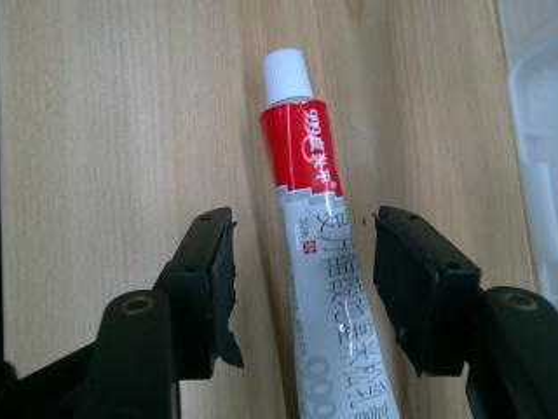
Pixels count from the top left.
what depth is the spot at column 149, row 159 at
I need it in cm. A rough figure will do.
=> Roughly 13 centimetres.
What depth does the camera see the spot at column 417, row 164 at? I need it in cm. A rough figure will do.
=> Around 13 centimetres.
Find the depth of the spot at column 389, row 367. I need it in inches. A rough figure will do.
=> Looks like 5 inches.
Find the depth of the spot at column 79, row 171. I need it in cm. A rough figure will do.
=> It's 12 centimetres away.
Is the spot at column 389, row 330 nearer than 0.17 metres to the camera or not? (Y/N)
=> Y
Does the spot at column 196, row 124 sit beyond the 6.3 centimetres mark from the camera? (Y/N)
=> Y
